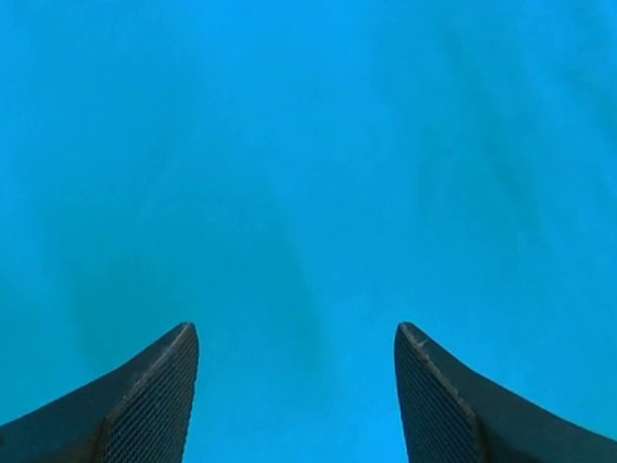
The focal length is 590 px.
| the spot at pixel x=498, y=17 depth value | 27.8 cm |
| closer to camera (the spot at pixel x=151, y=432 vs the spot at pixel x=251, y=310) | The spot at pixel x=151, y=432 |
| the spot at pixel x=505, y=188 depth estimate | 28.3 cm |
| the spot at pixel x=2, y=82 depth | 26.5 cm |
| range to the spot at pixel x=613, y=109 | 28.4 cm |
| real distance the spot at pixel x=2, y=82 to the spot at pixel x=505, y=188 | 23.9 cm |
